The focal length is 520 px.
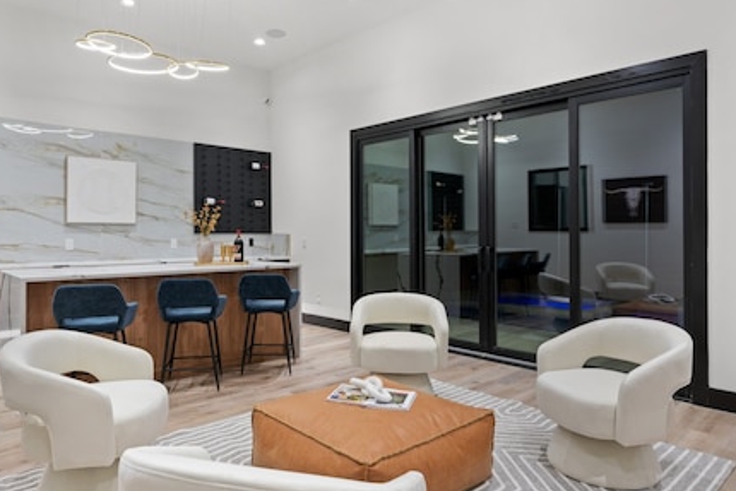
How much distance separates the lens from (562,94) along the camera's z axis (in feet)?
14.9

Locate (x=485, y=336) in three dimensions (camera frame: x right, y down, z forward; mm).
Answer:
(1185, 920, 5247)

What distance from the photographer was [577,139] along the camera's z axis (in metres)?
4.50

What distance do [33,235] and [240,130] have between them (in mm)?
3073

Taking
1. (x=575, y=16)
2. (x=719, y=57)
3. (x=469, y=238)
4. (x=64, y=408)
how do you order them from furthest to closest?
(x=469, y=238) > (x=575, y=16) > (x=719, y=57) > (x=64, y=408)

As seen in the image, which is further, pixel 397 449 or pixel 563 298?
pixel 563 298

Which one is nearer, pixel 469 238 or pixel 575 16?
pixel 575 16

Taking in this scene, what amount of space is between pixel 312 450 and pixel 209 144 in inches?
233

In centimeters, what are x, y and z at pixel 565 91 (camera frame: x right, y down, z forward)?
(172, -134, 452)

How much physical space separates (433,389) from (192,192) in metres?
4.62

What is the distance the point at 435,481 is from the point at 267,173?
20.5 ft

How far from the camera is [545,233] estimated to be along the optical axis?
15.9 ft

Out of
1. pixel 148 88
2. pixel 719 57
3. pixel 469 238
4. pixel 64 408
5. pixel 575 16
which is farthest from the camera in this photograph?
pixel 148 88

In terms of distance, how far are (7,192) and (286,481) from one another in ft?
19.9

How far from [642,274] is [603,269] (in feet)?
1.00

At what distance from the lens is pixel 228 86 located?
24.5 ft

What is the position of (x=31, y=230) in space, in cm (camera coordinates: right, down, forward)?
(-380, -17, 577)

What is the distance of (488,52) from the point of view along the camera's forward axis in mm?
5112

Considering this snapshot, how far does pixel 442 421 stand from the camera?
8.07 ft

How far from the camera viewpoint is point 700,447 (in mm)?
3084

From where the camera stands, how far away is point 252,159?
7691 millimetres

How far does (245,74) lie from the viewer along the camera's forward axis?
767 cm

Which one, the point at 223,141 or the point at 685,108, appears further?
the point at 223,141
